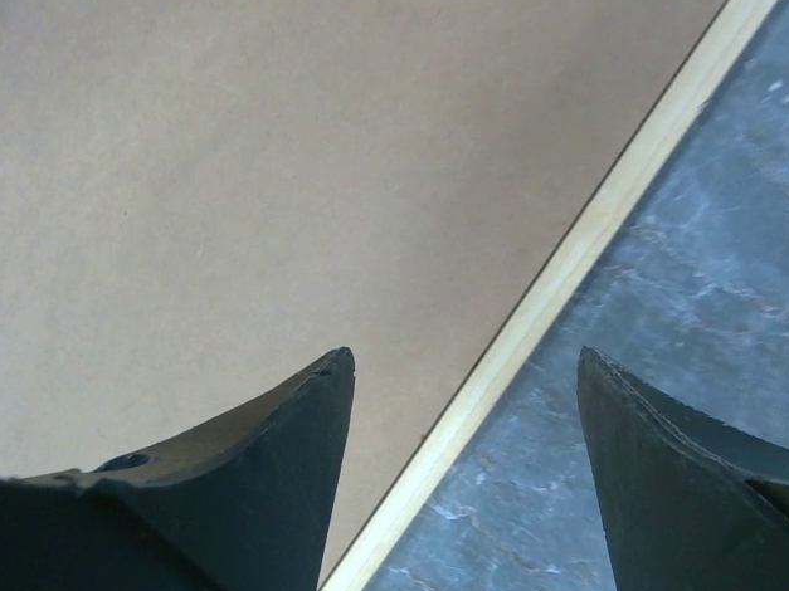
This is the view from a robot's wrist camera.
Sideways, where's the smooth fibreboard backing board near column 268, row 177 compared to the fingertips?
Seen from the wrist camera, the smooth fibreboard backing board near column 268, row 177 is offset from the fingertips by 8.8cm left.
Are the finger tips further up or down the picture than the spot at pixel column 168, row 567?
In the picture, the finger tips appear further up.
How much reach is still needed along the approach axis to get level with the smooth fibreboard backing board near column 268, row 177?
The approach depth from the fingertips to the smooth fibreboard backing board near column 268, row 177 is about 11.2cm.
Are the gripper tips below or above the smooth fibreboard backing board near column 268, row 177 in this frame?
In the frame, the gripper tips are below the smooth fibreboard backing board near column 268, row 177.
